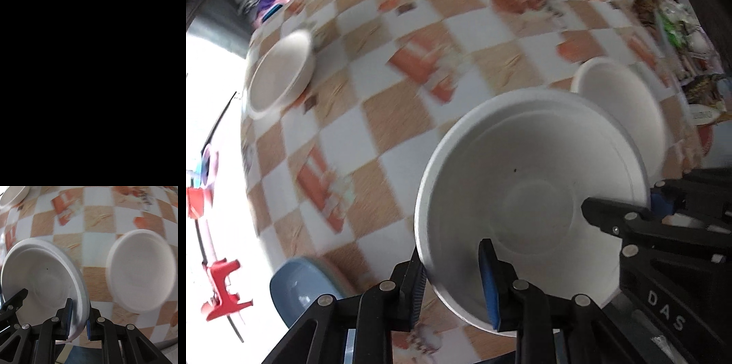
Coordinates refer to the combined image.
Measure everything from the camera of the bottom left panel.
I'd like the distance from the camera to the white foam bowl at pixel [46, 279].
13 centimetres
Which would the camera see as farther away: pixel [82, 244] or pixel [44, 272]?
pixel [82, 244]
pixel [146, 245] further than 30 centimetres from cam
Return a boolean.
false
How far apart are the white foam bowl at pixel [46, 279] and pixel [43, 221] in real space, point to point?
15 centimetres
